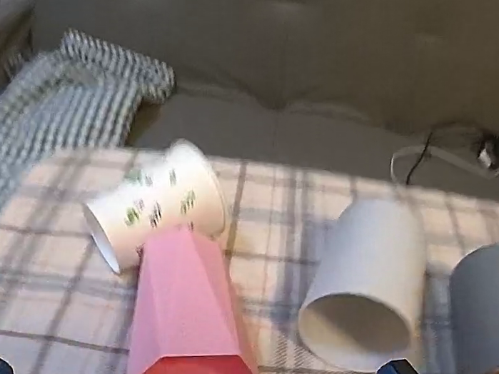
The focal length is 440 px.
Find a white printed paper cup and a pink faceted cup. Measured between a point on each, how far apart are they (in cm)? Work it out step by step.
White printed paper cup: pixel (157, 202), depth ≈ 27.5 cm
Pink faceted cup: pixel (183, 320), depth ≈ 20.9 cm
Difference in the image plane ≈ 6.4 cm
Depth difference = 27.5 - 20.9 = 6.6 cm
Distance = √(difference in the image plane² + depth difference²) = √(6.4² + 6.6²) = 9.2 cm
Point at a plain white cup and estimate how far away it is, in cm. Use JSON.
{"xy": [368, 279], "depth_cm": 22.1}
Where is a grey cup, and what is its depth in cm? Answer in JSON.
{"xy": [497, 305], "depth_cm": 22.1}
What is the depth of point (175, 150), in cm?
29.8
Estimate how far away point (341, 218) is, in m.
0.287
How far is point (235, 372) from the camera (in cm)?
20.5
